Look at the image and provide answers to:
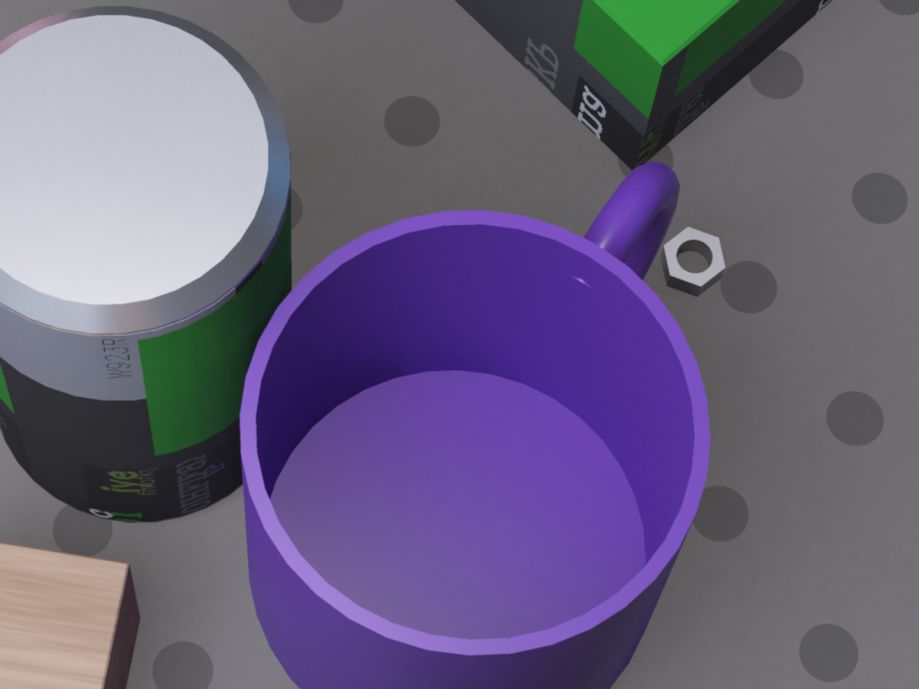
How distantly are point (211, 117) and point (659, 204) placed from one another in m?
0.103

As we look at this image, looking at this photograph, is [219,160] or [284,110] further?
[284,110]

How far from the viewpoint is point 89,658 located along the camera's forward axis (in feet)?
1.834

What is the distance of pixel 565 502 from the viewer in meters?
0.616

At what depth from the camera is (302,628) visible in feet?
1.818

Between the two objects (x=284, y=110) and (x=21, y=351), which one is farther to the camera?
(x=284, y=110)

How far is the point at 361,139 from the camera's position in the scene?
65.0 cm

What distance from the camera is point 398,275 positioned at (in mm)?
567

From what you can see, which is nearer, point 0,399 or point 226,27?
point 0,399

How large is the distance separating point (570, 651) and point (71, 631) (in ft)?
0.337

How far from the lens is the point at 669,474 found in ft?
1.875

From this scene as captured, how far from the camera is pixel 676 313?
638mm

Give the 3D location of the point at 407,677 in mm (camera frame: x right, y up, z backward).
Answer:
(-10, -64, -541)

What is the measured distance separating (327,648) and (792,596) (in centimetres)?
11.8

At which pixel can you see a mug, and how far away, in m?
(473, 452), 0.619 m

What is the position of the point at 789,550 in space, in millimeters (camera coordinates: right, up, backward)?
(73, -45, -619)

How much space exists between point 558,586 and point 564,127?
112 millimetres

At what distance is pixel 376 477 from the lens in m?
0.616
